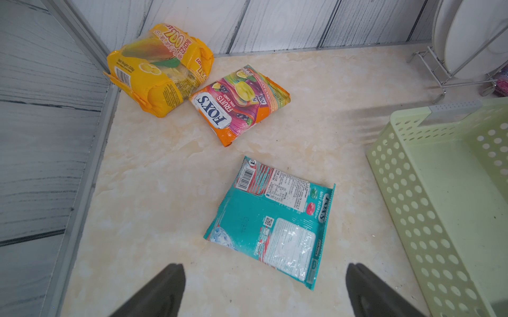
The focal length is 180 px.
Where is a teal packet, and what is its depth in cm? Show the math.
Pixel: (270, 220)
Opposite edges: (227, 191), (324, 237)
Span in pixels = sqrt((324 - 227)^2 + (237 - 191)^2) = 107 px
True span ≈ 15.1 cm
Depth = focal length * true span / span in pixels = 180 * 15.1 / 107 = 25.4 cm
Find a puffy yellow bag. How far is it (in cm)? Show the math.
Pixel: (161, 66)
Opposite edges: (130, 95), (188, 35)
Span in pixels = sqrt((188 - 130)^2 + (95 - 35)^2) = 83 px
True span ≈ 15.4 cm
Depth = focal length * true span / span in pixels = 180 * 15.4 / 83 = 33.4 cm
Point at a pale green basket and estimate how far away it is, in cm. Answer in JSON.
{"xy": [440, 166], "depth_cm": 29.0}
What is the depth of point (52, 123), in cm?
30.1
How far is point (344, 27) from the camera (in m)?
0.41
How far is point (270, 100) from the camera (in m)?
0.33
